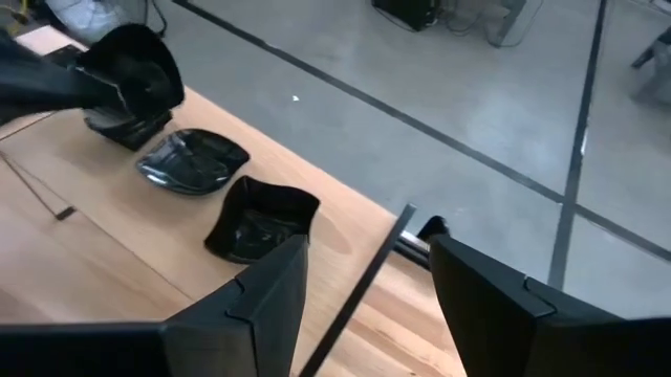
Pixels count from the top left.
Between the point at (288, 41) and the point at (520, 327), the one more in the foreground is the point at (520, 327).
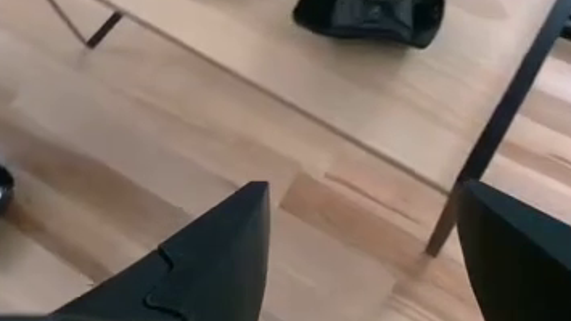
Between the point at (272, 56) and the point at (8, 198), the one more in the foreground is the point at (272, 56).
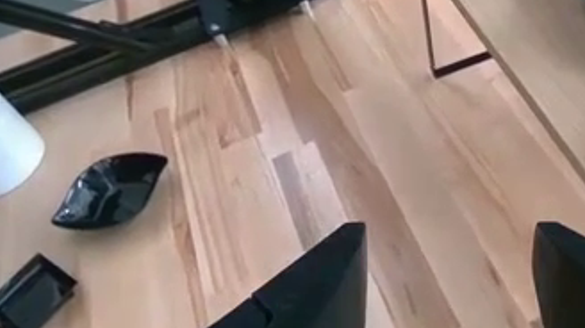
Between the point at (548, 280) and the point at (402, 45), the one more in the foreground is the point at (548, 280).
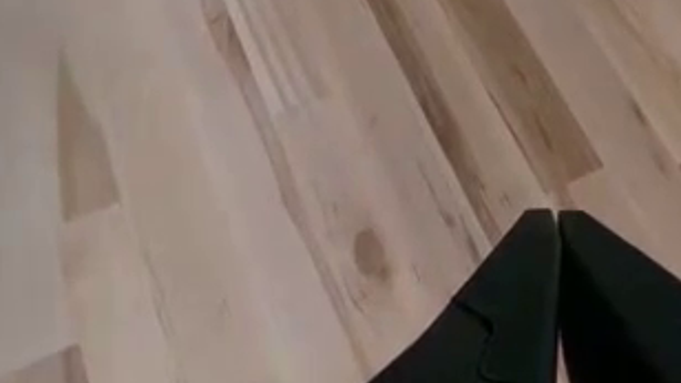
Between the point at (525, 191) and the point at (458, 339), the one more in the foreground is the point at (458, 339).
